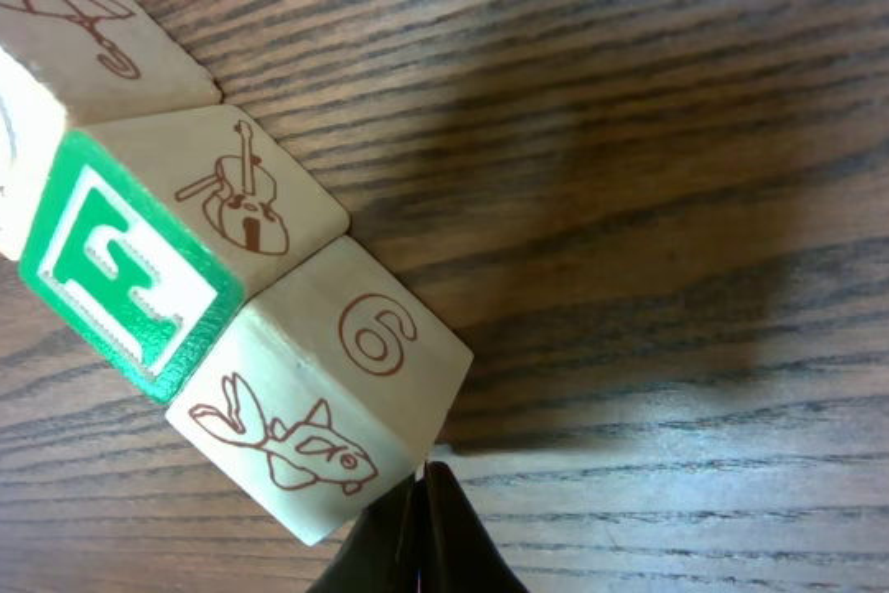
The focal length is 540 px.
> How wide is the pale block at pixel 310,406, so I know how far to open the claw in metres? Number only.
0.029
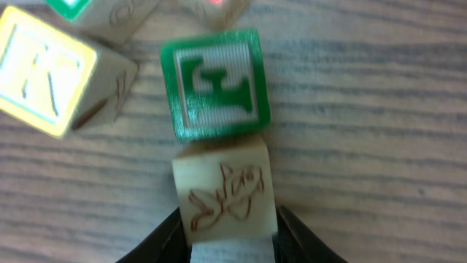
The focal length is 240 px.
> How wide is the green-faced block at pixel 213,66, so I know how far to open the claw in metres? Number only.
0.029
